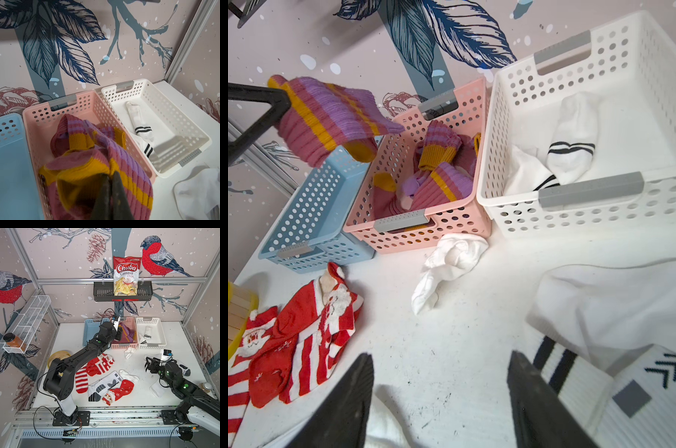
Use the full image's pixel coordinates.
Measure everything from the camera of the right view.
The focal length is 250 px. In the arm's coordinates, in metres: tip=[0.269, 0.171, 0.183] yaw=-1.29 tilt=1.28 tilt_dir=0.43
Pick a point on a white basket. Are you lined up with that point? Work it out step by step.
White basket: at (583, 218)
Going straight down, the gripper lands at: (531, 432)
Gap right in the picture ≈ 0.100 m
Gap up in the picture ≈ 0.158 m
Picture right, in the arm's axes = (cos(yaw), sin(yaw)) = (cos(-1.29), sin(-1.29)) = (0.277, -0.961)
Picture up, in the arm's axes = (-sin(yaw), cos(yaw)) = (0.961, 0.277)
Move = gap right × picture right + gap up × picture up = 0.100 × (0.277, -0.961) + 0.158 × (0.961, 0.277) = (0.180, -0.052) m
New position = tip + move = (0.269, 0.171) + (0.180, -0.052) = (0.449, 0.119) m
Distance to move = √(0.180² + (-0.052)²) = 0.187 m
Lined up (within 0.02 m)? 0.187 ≥ 0.02, so no
